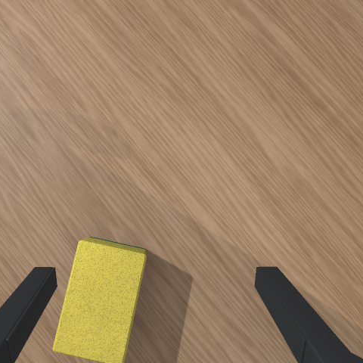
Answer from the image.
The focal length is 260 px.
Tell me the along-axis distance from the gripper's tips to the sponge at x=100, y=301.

Around 4.2 inches forward.

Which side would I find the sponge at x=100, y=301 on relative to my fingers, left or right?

Left, as far as I can tell.

